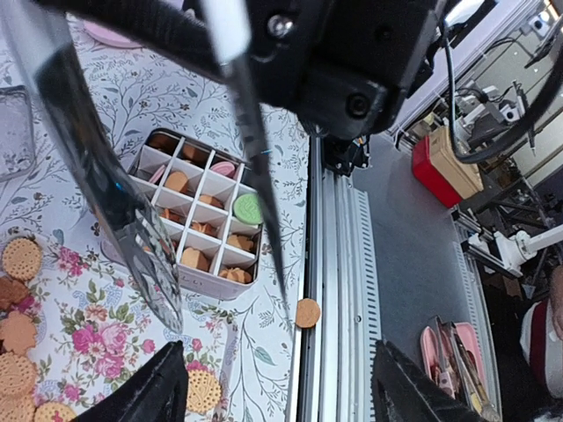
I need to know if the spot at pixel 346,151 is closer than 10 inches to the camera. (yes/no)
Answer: no
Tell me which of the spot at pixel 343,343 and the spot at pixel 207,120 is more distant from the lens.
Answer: spot at pixel 207,120
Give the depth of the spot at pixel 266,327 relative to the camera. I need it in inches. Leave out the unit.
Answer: 14.1
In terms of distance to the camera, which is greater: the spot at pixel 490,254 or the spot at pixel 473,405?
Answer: spot at pixel 490,254
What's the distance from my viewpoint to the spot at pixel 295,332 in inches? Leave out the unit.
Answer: 14.9
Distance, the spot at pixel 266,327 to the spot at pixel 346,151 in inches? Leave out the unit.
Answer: 16.6
